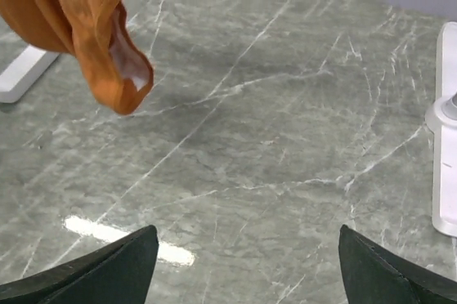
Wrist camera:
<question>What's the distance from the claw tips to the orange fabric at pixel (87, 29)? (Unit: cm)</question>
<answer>Measured at the fingertips, my distance to the orange fabric is 23.3 cm.</answer>
